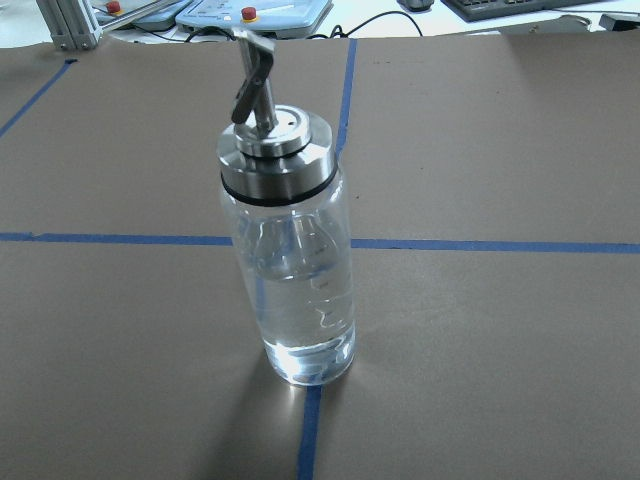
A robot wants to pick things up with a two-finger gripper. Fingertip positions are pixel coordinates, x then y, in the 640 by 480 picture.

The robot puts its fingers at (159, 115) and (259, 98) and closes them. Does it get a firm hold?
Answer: No

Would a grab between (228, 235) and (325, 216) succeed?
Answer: No

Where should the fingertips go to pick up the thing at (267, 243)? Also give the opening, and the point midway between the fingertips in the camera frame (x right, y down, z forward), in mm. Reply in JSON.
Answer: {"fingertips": [[198, 109], [319, 107]], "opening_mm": 50, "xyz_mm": [-26, -53, 189]}

